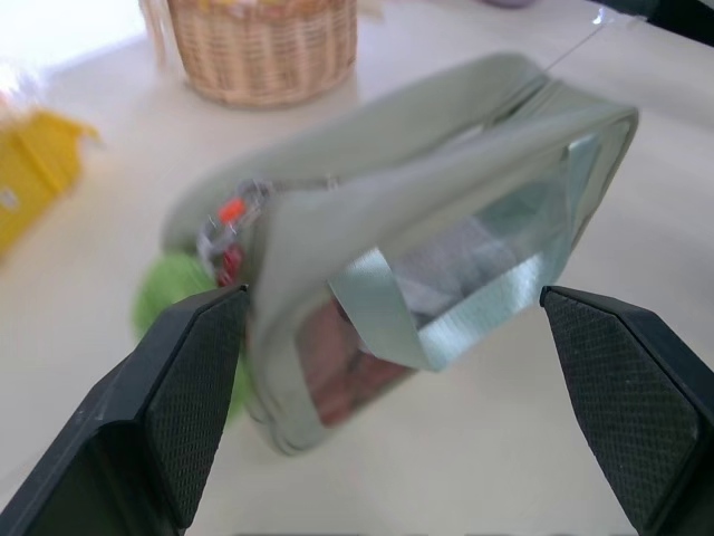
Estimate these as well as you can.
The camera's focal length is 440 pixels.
Give the depth of the spot at [608, 427] relative to the camera.
(a) 1.5 inches
(b) 3.0 inches
-> b
Estimate depth: the spot at [102, 383].
(a) 20.9 inches
(b) 10.3 inches
(c) 2.5 inches
(d) 5.1 inches
-> c
What's the depth to the spot at [341, 298]?
(a) 12.7 inches
(b) 6.1 inches
-> b
Measure the straight-line distance from the spot at [102, 383] to the spot at [608, 427].
(a) 1.8 inches
(b) 5.9 inches
(c) 3.3 inches
(d) 1.0 inches
-> c
I'm wondering how far the spot at [655, 396] is from the spot at [230, 352].
(a) 2.9 inches
(b) 12.3 inches
(c) 6.0 inches
-> a
Can you tell me whether the spot at [374, 399] or the spot at [225, 296] is closer to the camera?
(a) the spot at [374, 399]
(b) the spot at [225, 296]
-> b
Which of the spot at [230, 352] and the spot at [655, 396] is at the greater distance from the camera?
(a) the spot at [655, 396]
(b) the spot at [230, 352]
-> b
